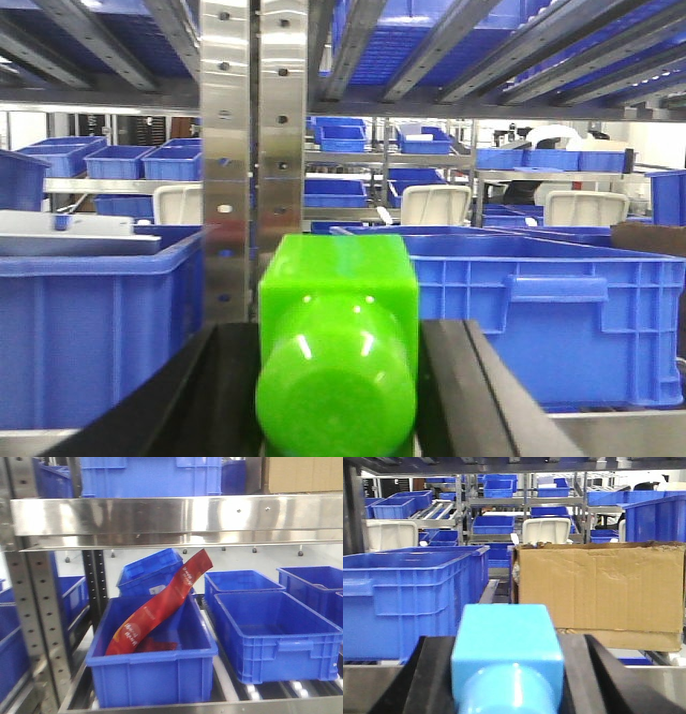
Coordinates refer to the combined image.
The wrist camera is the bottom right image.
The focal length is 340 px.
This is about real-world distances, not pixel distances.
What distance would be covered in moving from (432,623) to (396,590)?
3.03 inches

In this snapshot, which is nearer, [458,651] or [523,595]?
[458,651]

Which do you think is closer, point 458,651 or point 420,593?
point 458,651

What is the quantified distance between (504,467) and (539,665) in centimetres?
123.1

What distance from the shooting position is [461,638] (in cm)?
9.6

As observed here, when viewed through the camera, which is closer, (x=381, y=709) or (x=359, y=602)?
(x=381, y=709)

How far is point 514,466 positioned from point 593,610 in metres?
0.803

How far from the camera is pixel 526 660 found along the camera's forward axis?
0.089 m

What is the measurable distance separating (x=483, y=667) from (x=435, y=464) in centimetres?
125.5

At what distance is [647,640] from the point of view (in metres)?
0.606

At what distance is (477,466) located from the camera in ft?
4.018

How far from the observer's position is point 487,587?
3.629ft

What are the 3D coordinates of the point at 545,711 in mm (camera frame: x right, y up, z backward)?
(7, -30, -81)

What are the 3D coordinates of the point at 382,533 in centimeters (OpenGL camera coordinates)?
(-98.4, 38.6, -244.1)

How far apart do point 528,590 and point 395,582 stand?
23.5cm

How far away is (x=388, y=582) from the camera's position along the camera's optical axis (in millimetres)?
514

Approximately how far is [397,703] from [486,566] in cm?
98.2

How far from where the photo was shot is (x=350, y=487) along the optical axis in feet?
3.352

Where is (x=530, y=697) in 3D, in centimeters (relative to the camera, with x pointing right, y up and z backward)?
(0.4, -2.7, -8.2)

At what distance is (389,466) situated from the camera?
1.209 meters

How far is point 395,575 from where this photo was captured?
1.673 feet
